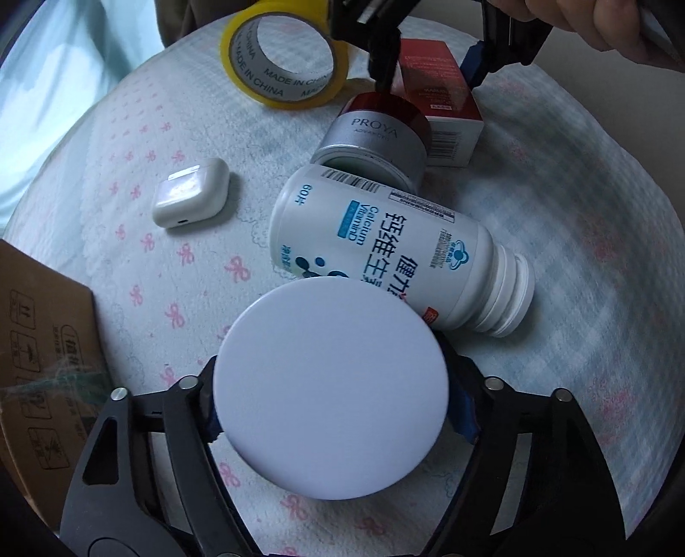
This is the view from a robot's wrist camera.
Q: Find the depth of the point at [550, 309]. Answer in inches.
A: approximately 4.1 in
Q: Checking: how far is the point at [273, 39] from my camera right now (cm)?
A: approximately 23.6 cm
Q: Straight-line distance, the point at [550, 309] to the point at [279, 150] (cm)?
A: approximately 18.8 cm
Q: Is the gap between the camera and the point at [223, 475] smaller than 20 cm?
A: yes
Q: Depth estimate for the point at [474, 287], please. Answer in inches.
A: approximately 3.2 in
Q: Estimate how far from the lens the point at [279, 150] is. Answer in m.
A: approximately 0.161 m
